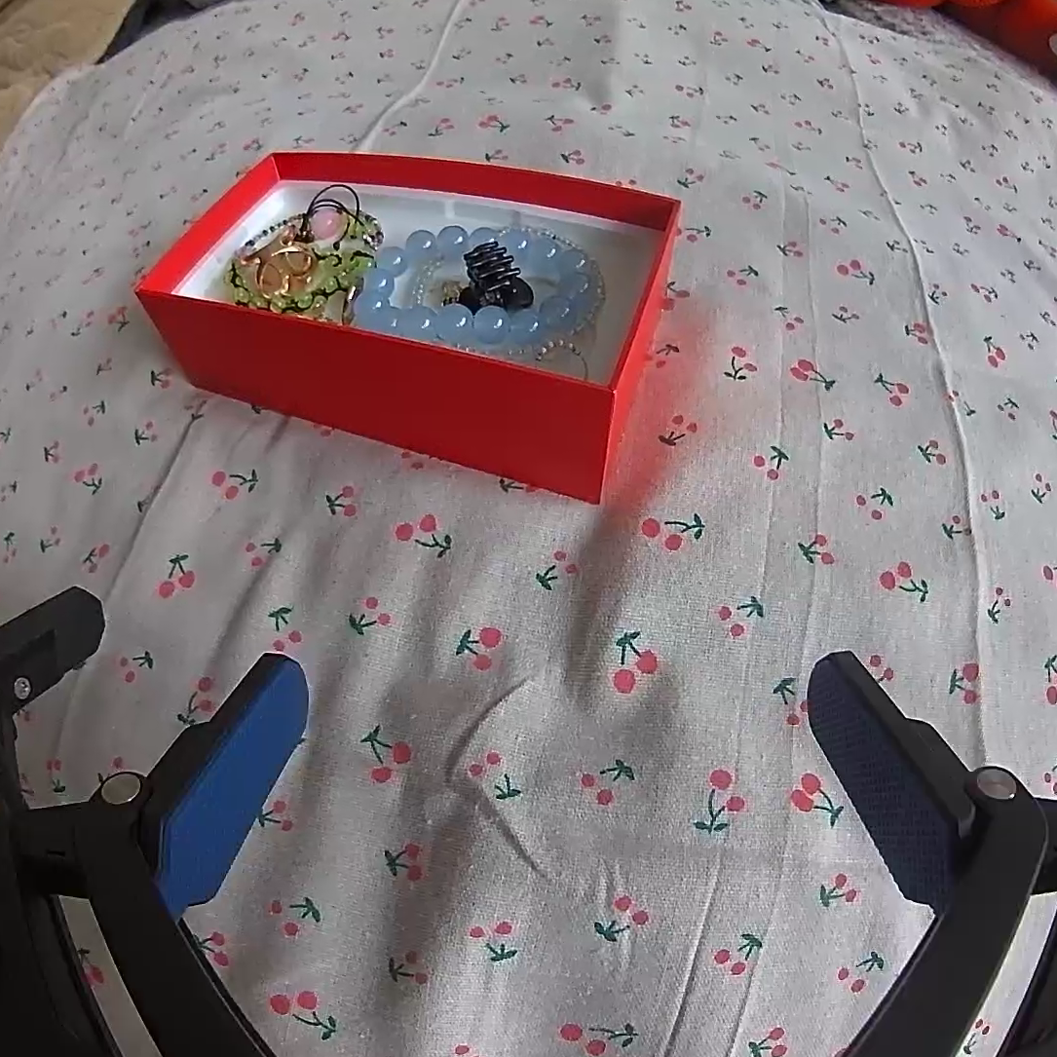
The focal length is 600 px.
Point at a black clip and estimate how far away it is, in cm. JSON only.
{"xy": [495, 276], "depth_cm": 17.8}
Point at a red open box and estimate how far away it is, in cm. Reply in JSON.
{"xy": [424, 394], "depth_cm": 17.0}
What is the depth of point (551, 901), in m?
0.12
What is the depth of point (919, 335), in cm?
22.6
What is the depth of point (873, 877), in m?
0.12
